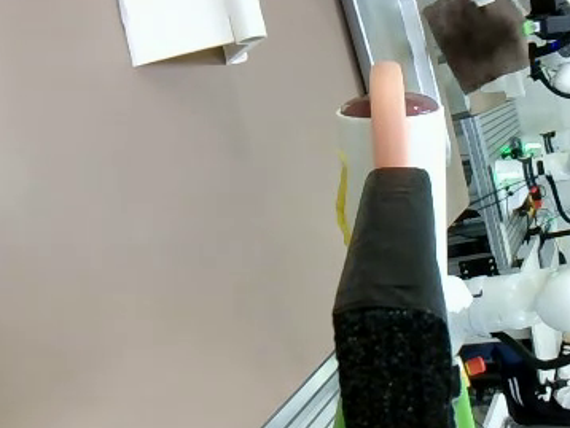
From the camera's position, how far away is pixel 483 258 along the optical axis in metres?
2.189

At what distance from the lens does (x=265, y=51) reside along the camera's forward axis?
623mm

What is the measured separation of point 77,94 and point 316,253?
335 millimetres

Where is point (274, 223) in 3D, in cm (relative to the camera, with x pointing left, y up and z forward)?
(1.1, -1.0, 59.1)

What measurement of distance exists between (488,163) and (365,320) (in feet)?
6.882

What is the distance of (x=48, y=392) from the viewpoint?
34.5 cm

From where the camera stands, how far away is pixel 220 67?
0.554m

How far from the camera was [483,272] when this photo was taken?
2180mm

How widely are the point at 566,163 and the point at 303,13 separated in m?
1.636

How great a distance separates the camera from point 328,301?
25.68 inches

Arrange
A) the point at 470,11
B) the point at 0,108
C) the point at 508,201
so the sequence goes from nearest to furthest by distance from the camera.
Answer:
the point at 0,108 < the point at 470,11 < the point at 508,201

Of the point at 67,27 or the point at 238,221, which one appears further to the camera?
the point at 238,221

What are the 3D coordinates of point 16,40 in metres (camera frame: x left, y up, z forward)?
(0.189, 0.120, 0.363)

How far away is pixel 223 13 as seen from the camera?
1.506 feet

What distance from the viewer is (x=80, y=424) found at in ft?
1.181

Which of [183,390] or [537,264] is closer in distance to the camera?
[183,390]

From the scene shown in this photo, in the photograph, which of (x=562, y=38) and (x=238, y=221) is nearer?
(x=238, y=221)

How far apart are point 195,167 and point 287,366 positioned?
220 mm

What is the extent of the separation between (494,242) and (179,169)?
1.838 meters

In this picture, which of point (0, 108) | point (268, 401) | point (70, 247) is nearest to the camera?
point (0, 108)

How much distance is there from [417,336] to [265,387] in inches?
18.45

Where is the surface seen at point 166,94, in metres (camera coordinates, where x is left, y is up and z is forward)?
(0.103, 0.102, 0.485)

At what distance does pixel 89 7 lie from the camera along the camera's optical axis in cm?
42.2
